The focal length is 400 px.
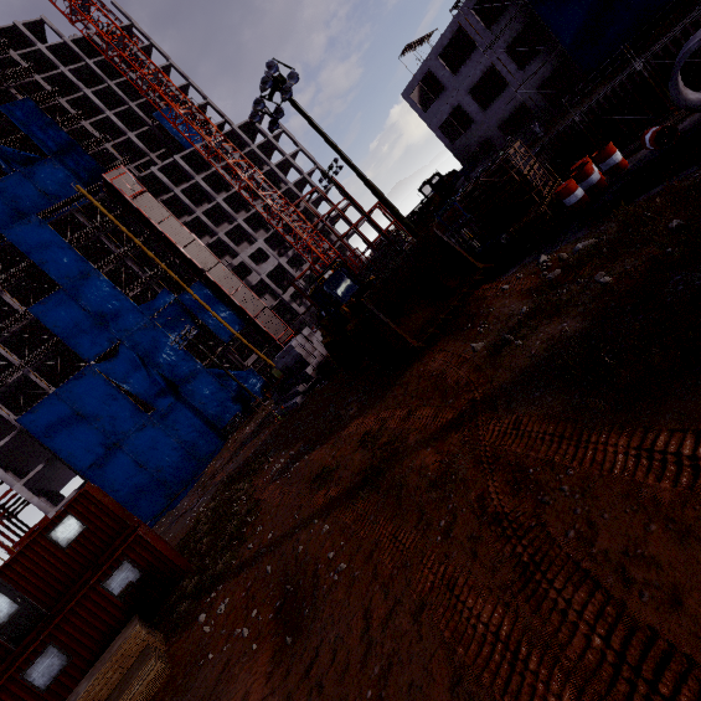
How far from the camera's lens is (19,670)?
11.6 m

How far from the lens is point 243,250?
6079 centimetres

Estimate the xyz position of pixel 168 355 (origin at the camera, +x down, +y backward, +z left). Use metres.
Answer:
(0.65, -44.90, 20.89)

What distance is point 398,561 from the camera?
617 cm

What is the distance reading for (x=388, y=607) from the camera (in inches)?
220

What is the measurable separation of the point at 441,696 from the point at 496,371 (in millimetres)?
5745

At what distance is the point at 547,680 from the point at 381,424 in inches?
299

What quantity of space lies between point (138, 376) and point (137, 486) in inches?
452

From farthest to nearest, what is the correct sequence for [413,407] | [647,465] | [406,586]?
[413,407]
[406,586]
[647,465]

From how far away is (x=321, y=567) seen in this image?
25.2 ft

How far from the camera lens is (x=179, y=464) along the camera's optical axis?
41.9 m

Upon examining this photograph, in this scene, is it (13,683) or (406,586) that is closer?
(406,586)

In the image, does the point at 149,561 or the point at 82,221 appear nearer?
the point at 149,561

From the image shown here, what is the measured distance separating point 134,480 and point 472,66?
4963cm

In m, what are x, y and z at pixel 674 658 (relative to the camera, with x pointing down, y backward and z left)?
(2.29, -2.95, -2.40)

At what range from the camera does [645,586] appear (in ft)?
11.4

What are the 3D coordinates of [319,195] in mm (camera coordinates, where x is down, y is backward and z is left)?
(-25674, -66551, 5257)

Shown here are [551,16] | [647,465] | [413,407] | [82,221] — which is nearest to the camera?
[647,465]

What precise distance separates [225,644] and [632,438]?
8947 mm

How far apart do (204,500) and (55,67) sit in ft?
234

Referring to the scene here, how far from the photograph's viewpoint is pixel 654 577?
3468mm

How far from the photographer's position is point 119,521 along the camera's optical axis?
15942 mm

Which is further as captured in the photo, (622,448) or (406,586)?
(406,586)
